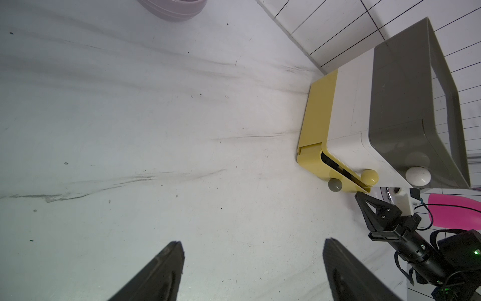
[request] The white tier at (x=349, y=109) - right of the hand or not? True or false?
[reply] True.
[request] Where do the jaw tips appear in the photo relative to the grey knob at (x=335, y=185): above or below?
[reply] Below.
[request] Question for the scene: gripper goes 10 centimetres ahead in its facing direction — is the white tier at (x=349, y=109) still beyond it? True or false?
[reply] True.
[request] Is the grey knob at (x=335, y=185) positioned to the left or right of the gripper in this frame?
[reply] right
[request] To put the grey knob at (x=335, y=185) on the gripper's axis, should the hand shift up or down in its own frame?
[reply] down
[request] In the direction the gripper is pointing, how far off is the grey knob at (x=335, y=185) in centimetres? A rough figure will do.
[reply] 25
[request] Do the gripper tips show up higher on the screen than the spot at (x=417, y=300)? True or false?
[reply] True.
